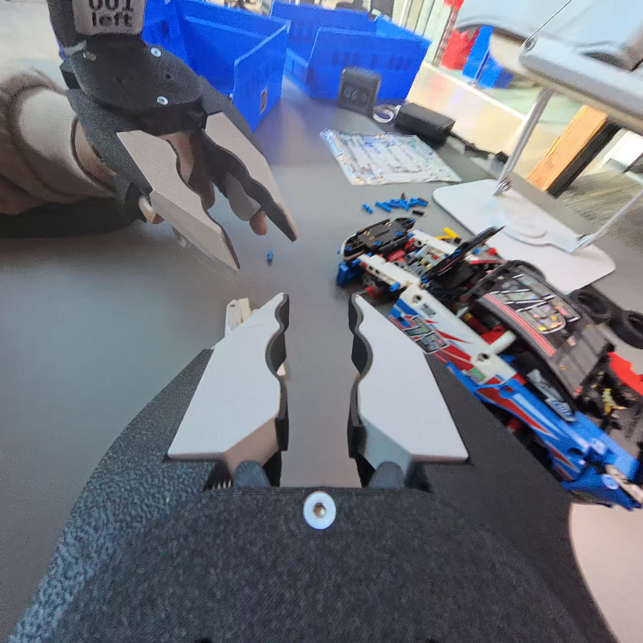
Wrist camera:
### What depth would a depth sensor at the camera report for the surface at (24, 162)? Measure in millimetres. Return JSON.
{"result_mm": 217}

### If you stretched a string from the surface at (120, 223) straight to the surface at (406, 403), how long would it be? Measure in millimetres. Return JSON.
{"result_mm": 325}

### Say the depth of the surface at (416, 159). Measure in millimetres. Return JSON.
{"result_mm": 469}

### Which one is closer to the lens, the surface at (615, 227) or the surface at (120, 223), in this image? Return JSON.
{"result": "surface at (120, 223)"}

